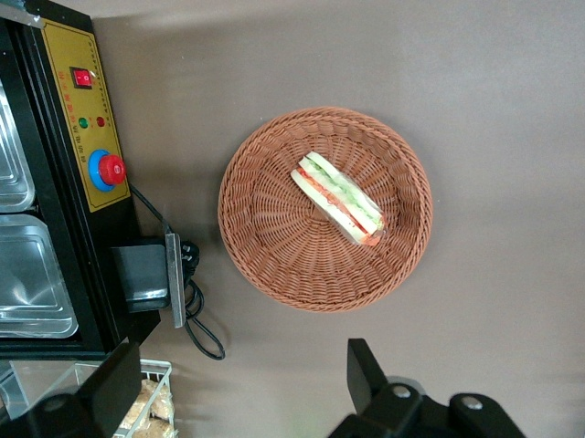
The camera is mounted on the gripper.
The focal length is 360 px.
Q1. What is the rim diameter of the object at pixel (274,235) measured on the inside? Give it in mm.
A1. About 275 mm.

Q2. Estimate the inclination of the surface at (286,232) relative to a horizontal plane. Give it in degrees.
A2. About 4°.

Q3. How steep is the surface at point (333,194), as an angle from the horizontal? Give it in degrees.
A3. About 41°.

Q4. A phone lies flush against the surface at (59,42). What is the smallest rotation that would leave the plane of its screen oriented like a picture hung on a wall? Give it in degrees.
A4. About 4°.

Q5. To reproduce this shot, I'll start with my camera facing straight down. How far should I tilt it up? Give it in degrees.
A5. About 18°.

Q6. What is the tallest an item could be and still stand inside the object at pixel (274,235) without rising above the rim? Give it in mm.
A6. About 46 mm.

